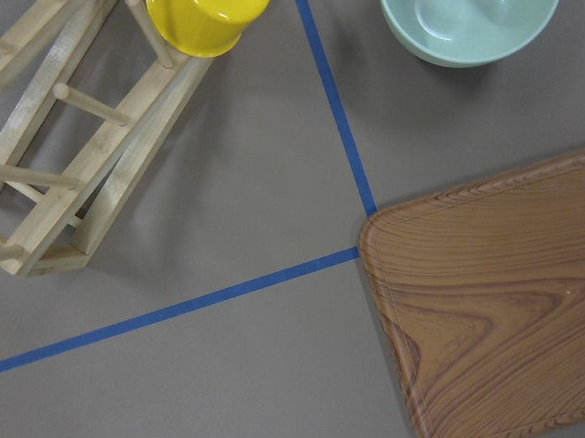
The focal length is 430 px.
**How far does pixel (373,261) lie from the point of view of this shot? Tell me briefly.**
Depth: 36.5cm.

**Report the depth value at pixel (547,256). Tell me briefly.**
Pixel (547,256) sits about 35.7cm away.

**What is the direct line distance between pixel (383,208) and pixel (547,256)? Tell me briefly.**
My estimate is 14.0cm.

